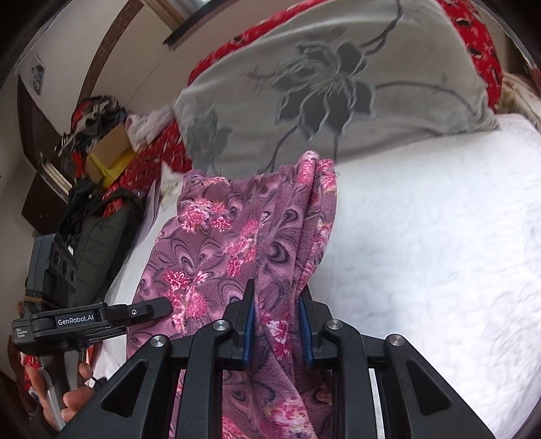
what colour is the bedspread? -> The bedspread is white.
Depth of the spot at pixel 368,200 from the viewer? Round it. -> 24 centimeters.
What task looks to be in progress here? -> A piece of fabric is being held up by a gripper over a bed, probably to move, fold or lay it down.
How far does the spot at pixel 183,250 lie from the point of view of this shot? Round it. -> 18 centimeters.
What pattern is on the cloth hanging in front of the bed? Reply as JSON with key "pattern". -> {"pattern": "floral"}
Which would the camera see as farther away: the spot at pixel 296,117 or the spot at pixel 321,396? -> The spot at pixel 296,117.
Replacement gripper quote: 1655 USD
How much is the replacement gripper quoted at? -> 1655 USD
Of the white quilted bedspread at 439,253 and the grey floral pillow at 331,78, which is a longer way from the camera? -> The grey floral pillow.
